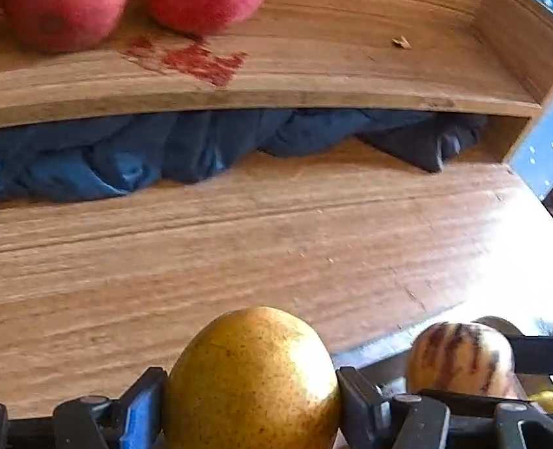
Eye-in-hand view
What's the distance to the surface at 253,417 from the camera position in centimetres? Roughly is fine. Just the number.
11
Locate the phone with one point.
no phone visible
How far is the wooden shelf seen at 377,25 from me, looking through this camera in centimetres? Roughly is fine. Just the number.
34
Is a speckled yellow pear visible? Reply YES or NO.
YES
